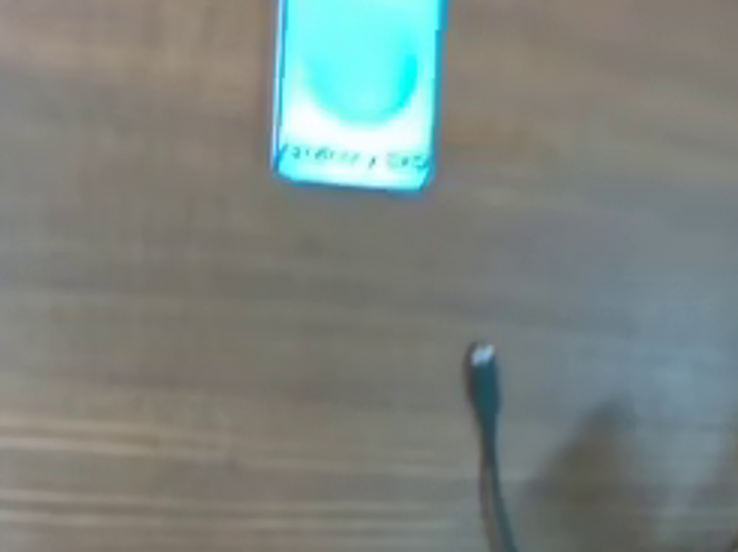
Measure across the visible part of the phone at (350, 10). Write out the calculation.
True span: about 6.9 cm
Edge pixels: (281, 6), (443, 16)
Span in the image = sqrt((443 - 281)^2 + (16 - 6)^2) = 162 px
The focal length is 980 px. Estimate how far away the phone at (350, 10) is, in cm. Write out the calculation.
Distance from the camera = focal length * true span / span in the image = 980 * 6.9 / 162 = 41.7 cm
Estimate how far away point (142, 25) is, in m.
0.377
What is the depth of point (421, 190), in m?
0.431
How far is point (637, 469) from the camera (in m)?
0.500
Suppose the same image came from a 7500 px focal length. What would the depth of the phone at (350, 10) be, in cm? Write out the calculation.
Distance from the camera = focal length * true span / span in the image = 7500 * 6.9 / 162 = 319.4 cm
